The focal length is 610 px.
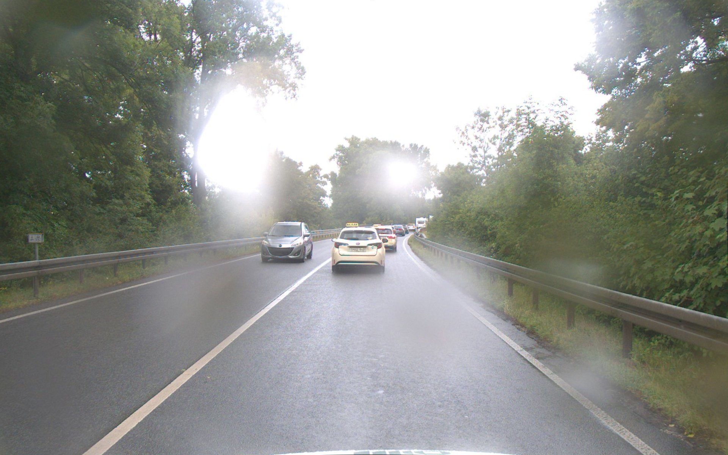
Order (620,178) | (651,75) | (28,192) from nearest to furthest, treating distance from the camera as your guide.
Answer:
(651,75) → (620,178) → (28,192)

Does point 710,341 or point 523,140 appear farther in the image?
point 523,140

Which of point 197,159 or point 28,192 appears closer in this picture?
point 28,192

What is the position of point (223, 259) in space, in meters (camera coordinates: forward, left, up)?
(26.08, 6.24, -1.43)

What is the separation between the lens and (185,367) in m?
6.55

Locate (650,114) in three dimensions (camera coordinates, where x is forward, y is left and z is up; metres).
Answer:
(10.50, -4.81, 1.79)

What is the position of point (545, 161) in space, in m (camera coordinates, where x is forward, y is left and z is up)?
(18.18, -5.20, 1.77)

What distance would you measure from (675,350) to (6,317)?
1019cm

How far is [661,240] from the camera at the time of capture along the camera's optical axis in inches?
353

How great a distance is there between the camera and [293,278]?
17610mm

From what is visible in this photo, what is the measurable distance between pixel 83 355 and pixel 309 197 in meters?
62.8

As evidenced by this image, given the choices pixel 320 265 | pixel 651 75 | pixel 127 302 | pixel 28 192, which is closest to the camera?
pixel 651 75

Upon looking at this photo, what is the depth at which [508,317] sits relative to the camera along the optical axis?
1054 centimetres

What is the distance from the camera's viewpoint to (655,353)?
7.52 meters

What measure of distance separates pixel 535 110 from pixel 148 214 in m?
18.3

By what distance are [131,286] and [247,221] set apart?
76.9 ft

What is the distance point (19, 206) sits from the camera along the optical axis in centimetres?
1677

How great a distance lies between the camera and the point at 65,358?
7137 mm

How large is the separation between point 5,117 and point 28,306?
18.9 feet

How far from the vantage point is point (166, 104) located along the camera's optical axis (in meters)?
19.0

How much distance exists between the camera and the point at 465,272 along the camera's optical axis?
19.0 m

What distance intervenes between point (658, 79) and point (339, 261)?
1063 cm

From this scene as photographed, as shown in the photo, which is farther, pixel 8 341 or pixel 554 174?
pixel 554 174
